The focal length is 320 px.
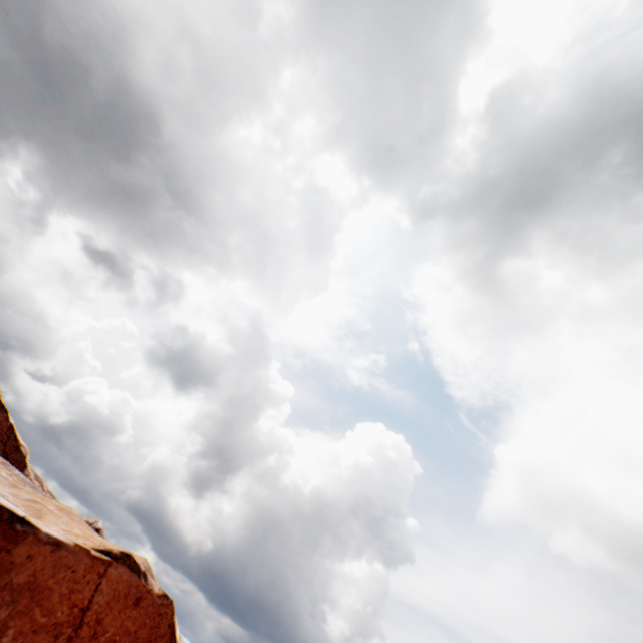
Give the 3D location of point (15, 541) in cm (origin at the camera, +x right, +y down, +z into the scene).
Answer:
(-890, 639, 935)

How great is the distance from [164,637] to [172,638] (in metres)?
0.85

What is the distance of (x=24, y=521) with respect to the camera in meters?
9.72

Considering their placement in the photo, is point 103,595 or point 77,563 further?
point 103,595

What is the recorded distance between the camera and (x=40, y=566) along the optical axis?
9.85m

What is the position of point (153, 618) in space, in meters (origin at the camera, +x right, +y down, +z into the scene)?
(-7.18, 12.66, 13.71)

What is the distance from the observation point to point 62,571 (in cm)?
1043

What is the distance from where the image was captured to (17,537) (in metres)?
9.43

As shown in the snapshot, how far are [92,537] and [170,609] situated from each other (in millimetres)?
4858

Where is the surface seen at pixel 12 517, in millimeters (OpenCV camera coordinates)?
(-9159, 5823, 9531)

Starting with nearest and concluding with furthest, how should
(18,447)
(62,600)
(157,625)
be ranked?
(62,600) → (157,625) → (18,447)

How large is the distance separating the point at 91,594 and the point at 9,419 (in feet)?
157

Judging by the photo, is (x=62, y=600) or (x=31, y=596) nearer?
(x=31, y=596)

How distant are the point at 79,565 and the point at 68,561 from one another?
51cm

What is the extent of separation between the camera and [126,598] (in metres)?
12.5

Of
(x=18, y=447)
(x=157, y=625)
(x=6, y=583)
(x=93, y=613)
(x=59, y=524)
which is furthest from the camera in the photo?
(x=18, y=447)

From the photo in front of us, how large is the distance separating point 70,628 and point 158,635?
16.4ft

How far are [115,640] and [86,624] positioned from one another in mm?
1829

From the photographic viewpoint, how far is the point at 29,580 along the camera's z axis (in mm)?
9656

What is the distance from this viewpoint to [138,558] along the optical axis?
14.1 meters

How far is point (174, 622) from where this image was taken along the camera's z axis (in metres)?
15.1

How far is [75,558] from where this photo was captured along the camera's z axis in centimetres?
1080

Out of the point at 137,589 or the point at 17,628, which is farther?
the point at 137,589
